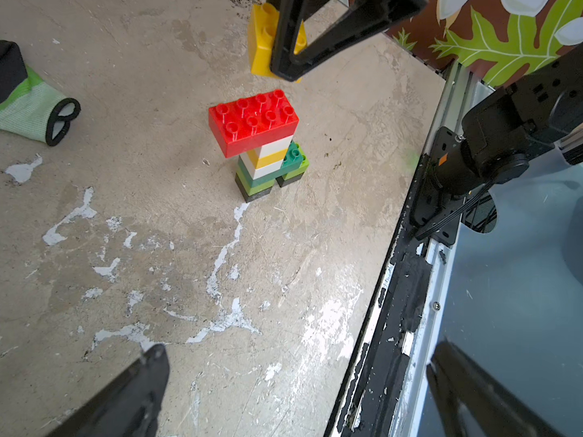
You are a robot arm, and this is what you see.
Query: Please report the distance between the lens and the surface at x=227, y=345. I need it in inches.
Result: about 10.8 inches
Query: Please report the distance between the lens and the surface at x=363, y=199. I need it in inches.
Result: about 14.7 inches
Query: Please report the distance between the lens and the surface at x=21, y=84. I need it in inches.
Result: about 11.3 inches
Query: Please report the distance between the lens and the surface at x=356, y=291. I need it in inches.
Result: about 12.9 inches
